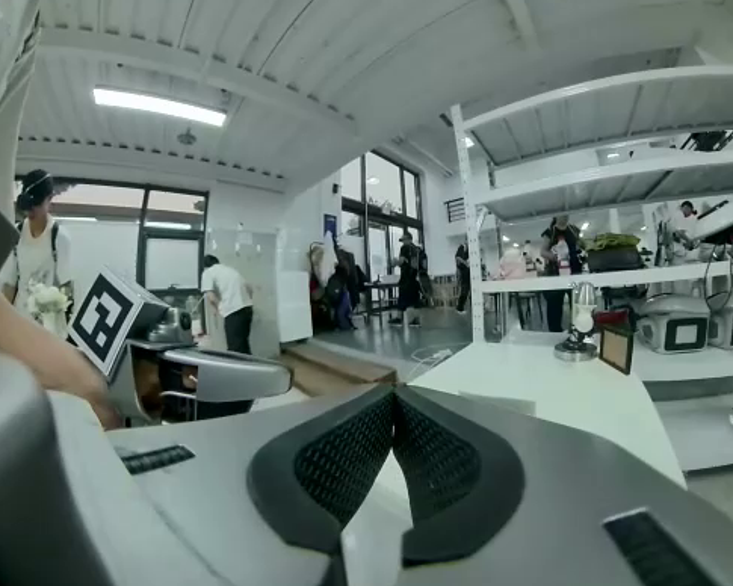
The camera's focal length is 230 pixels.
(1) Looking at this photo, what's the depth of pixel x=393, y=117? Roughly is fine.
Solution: 6 feet
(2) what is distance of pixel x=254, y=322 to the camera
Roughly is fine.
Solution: 10 feet
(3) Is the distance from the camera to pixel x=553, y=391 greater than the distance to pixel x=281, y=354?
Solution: nope
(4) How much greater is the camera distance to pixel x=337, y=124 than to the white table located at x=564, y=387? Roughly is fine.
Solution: 5 feet
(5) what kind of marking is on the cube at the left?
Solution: a black and white square tag pattern
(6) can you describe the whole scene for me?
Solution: it's a bright indoor workspace with a white ceiling, big dark-framed windows and several people standing around. dark textured gripper fingers fill the bottom middle, with a white table and a tall white shelving unit on the right. on the left there's a cube with a black and white tag on it and someone's arm close to the camera.
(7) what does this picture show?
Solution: a wide-angle view from a gripper in a busy white workshop-like room, with people, shelves and a white table around it.
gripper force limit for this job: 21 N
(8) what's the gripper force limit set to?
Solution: 21 N
